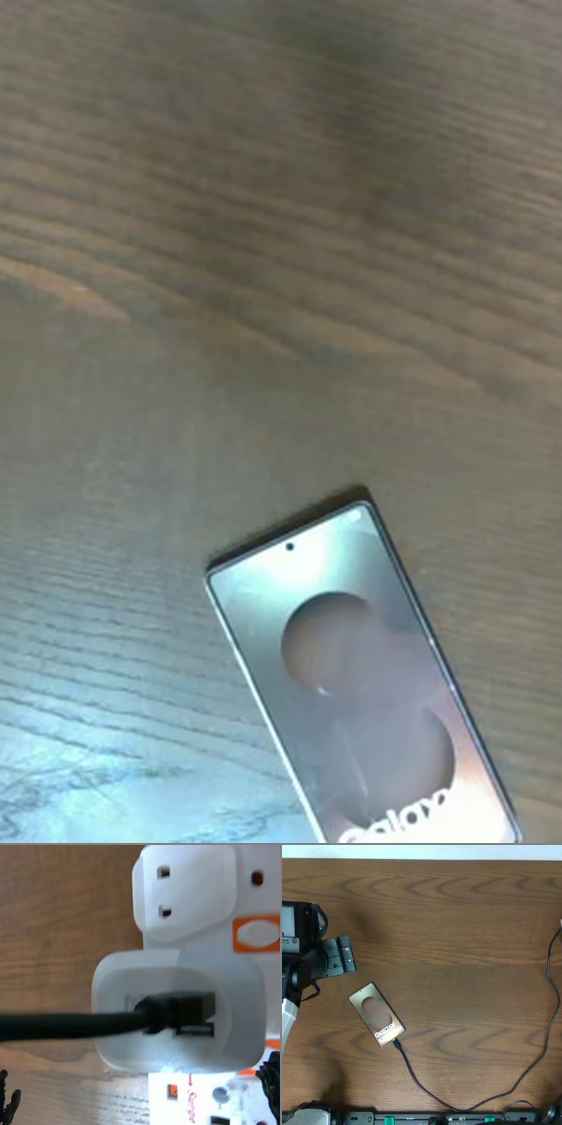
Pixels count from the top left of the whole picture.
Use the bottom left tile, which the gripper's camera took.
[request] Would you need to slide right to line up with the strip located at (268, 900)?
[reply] yes
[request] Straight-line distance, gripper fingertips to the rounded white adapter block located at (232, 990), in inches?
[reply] 2.0 in
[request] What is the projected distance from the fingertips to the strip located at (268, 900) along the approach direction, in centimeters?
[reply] 4.5 cm
